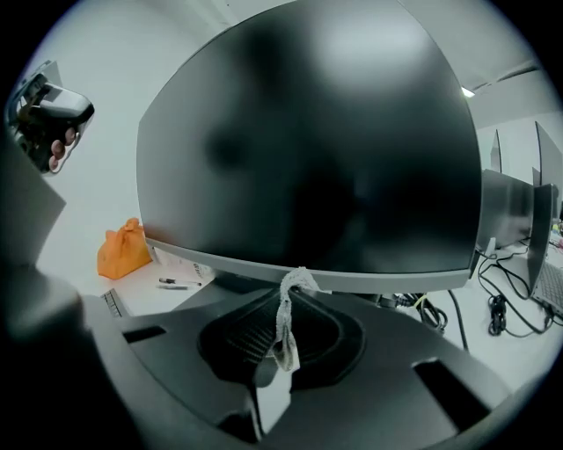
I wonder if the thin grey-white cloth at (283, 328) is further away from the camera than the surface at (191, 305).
No.

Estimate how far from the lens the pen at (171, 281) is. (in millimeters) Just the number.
271

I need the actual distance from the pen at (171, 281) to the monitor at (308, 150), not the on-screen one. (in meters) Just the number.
0.413

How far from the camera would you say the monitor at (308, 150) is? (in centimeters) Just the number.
8.5

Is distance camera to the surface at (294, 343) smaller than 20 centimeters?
Yes.

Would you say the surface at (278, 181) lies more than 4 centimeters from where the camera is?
Yes.

